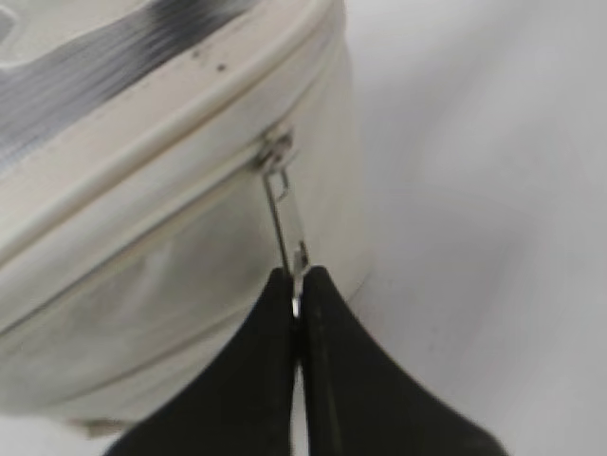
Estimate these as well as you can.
Comparing point column 421, row 279 and point column 553, row 30, the more distant object is point column 553, row 30.
Point column 416, row 89 has a depth from the camera of 0.265 meters.
Looking at point column 530, row 56 and point column 185, row 406, the camera sits closer to point column 185, row 406.
Measured from the camera, point column 428, row 129 is 0.251 meters away.
Point column 450, row 89 lies at roughly 0.260 meters from the camera.
